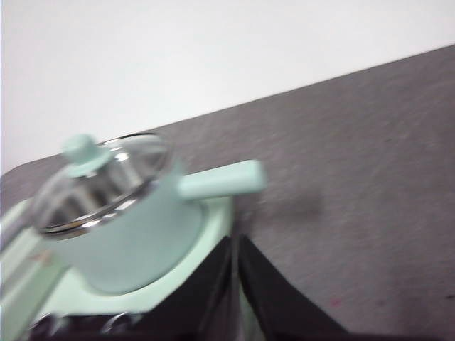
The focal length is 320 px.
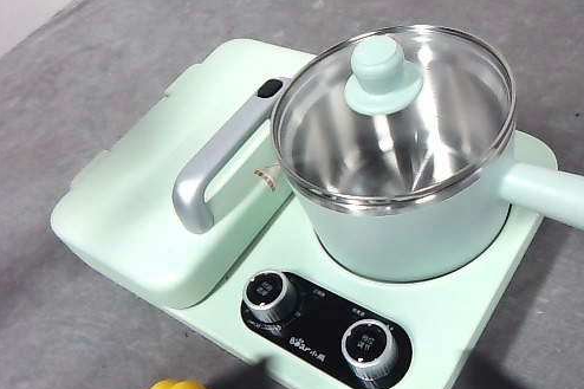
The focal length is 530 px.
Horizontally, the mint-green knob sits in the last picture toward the right.
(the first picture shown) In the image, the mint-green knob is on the left.
